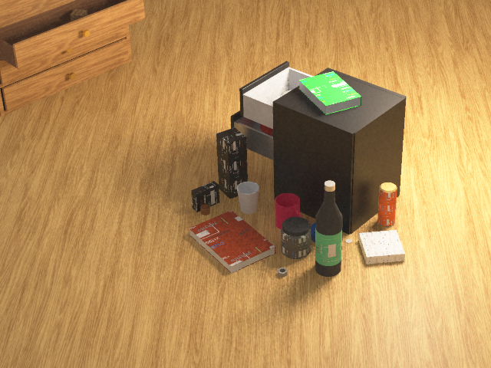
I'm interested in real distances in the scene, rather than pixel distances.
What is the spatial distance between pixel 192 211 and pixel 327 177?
0.463 metres

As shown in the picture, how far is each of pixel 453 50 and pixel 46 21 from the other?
5.188ft

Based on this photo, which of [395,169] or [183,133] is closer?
[395,169]

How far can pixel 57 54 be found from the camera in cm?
392.6

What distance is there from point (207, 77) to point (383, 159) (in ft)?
3.517

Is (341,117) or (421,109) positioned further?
(421,109)

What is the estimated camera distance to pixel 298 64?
415.2 centimetres

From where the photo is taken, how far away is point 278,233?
325.6cm

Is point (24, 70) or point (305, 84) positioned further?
point (24, 70)

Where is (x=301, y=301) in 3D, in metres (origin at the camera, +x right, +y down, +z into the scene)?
(0.158, 0.331, 2.992)

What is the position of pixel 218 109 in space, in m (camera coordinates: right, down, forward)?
(-0.099, -0.273, 3.882)

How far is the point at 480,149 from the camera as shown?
3611 millimetres

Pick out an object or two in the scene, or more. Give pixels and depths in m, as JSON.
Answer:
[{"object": "box", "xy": [205, 195], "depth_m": 3.346}]

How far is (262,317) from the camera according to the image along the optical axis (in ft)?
9.648

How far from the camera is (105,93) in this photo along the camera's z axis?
4003 mm

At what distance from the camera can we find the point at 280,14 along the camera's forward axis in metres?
4.524

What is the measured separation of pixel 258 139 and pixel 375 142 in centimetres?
40.2

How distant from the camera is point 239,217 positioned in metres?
3.286
